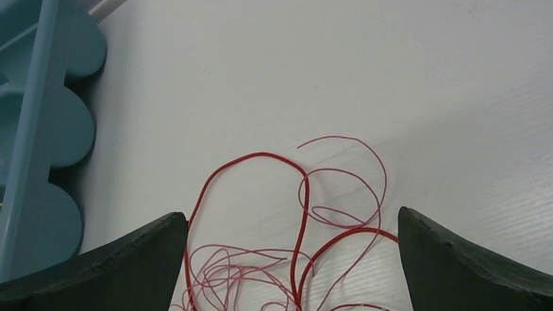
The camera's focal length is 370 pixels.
**What distance lies between the blue tray at column 53, row 45 and the tips of the gripper, in cm?**
The blue tray at column 53, row 45 is 40.9 centimeters away.

